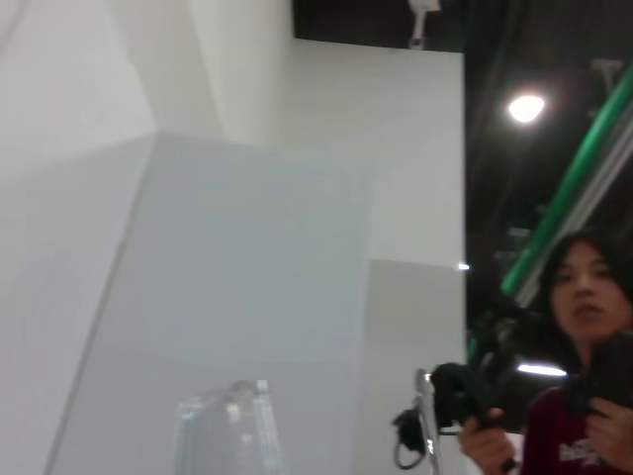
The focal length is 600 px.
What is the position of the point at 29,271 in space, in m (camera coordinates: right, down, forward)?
(-0.332, 0.037, 0.719)

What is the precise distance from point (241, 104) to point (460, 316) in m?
1.016

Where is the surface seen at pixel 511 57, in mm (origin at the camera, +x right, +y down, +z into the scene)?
(1269, -1148, 3820)

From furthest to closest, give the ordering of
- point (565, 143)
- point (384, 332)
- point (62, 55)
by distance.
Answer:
point (565, 143), point (384, 332), point (62, 55)

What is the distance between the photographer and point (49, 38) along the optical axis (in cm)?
73.5

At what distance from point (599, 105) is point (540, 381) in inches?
102.84

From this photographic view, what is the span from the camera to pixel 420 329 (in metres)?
2.053

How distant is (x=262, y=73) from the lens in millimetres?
2153

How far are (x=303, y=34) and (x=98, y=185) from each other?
208.0cm

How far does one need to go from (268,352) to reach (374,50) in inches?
84.13

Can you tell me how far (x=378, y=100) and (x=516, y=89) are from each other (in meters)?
1.827

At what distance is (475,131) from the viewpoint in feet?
14.504

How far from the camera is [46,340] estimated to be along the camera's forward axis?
769 mm

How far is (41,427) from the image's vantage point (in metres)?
0.766

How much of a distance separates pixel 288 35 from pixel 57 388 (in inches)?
88.38

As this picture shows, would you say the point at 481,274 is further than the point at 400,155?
Yes

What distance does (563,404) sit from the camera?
1130 mm

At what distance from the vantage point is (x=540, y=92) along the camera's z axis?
3.992 meters

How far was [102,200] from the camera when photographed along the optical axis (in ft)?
2.978

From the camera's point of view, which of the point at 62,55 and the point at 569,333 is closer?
the point at 62,55

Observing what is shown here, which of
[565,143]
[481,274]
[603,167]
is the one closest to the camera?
[603,167]

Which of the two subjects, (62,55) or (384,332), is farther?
(384,332)

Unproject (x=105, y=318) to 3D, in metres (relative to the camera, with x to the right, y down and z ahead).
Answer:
(-0.308, 0.117, 0.914)
